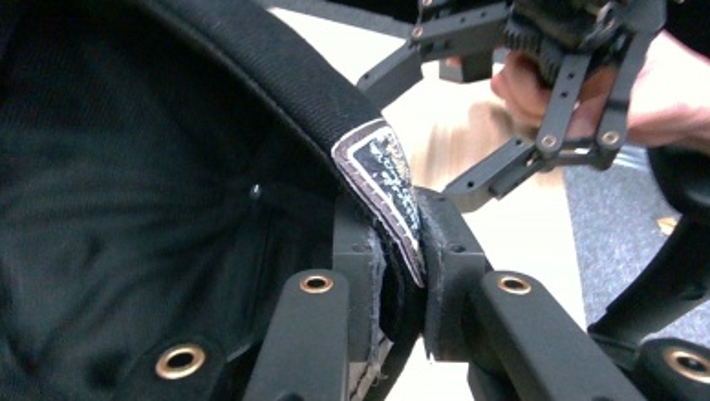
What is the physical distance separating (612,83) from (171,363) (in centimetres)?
19.9

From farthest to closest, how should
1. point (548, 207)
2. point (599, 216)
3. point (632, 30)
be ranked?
point (599, 216), point (548, 207), point (632, 30)

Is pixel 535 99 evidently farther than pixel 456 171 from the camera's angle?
No

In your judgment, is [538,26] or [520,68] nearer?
[538,26]

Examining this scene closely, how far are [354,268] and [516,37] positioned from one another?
0.170 m

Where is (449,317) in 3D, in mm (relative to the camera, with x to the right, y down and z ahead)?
(19, 23, 79)

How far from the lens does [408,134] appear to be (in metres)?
0.269

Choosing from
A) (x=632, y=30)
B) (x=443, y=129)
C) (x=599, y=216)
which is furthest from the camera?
(x=599, y=216)

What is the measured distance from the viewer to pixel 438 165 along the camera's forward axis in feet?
0.843

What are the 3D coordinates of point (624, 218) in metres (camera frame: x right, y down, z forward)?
(0.780, 0.053, 1.139)

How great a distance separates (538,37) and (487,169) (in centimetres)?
7.9

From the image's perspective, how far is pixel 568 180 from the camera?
1.186 meters

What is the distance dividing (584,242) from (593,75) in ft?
3.405

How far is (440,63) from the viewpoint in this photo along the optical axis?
0.308 m

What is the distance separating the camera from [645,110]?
0.209 meters

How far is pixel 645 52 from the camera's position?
162 millimetres

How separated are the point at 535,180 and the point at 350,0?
121.5 centimetres

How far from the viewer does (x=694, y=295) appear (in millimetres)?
380

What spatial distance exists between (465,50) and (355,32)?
143 millimetres

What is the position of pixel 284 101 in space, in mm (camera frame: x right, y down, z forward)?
(-14, -19, 77)

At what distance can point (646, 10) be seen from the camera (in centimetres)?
16.6

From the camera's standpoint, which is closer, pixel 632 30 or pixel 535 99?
pixel 632 30

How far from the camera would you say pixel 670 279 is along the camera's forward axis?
0.376 meters
